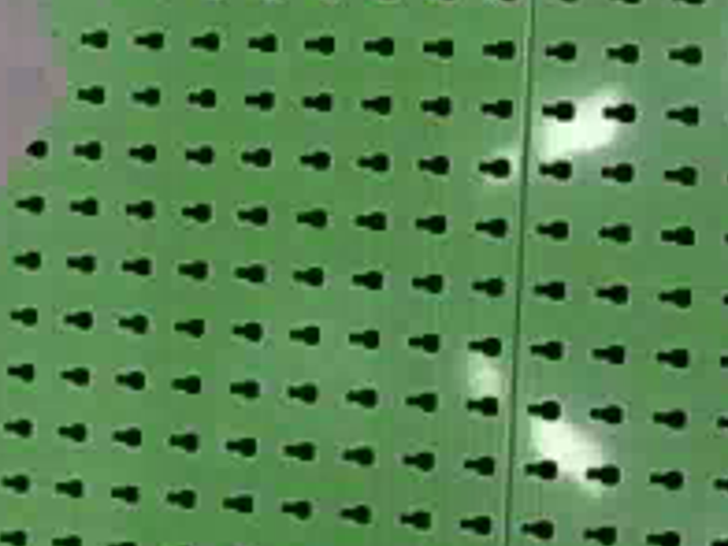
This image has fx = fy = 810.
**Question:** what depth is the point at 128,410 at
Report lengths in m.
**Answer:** 0.678 metres

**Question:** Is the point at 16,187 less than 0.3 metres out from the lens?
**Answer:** No

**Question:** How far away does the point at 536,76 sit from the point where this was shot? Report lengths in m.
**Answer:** 0.697 metres

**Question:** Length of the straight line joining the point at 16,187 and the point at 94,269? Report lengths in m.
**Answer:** 0.101 metres

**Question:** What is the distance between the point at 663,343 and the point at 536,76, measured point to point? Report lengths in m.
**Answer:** 0.240 metres

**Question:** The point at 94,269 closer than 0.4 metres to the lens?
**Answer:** No

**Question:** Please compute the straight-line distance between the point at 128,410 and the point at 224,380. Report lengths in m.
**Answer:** 0.089 metres

